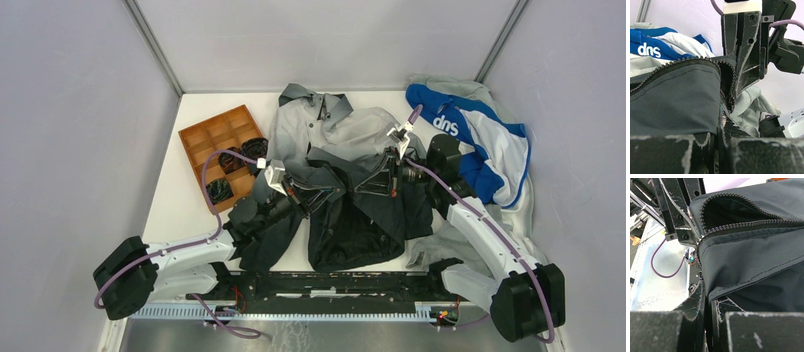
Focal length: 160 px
What's the distance to point (726, 284) from the camera position?
(A) 3 cm
(B) 1 cm
(C) 6 cm
(D) 12 cm
Answer: (D) 12 cm
Check if point (763, 237) is closer to camera than point (654, 193).
(A) Yes
(B) No
Answer: (A) Yes
What distance separates point (735, 276) from point (654, 193)?
(A) 24 cm
(B) 38 cm
(C) 9 cm
(D) 14 cm
Answer: (A) 24 cm
What's the as-the-crow-flies distance from point (679, 225) to point (726, 284)?
(A) 24 cm
(B) 8 cm
(C) 14 cm
(D) 41 cm
Answer: (C) 14 cm
Estimate the true distance between point (786, 228) and point (763, 237).
(A) 3 cm
(B) 6 cm
Answer: (A) 3 cm
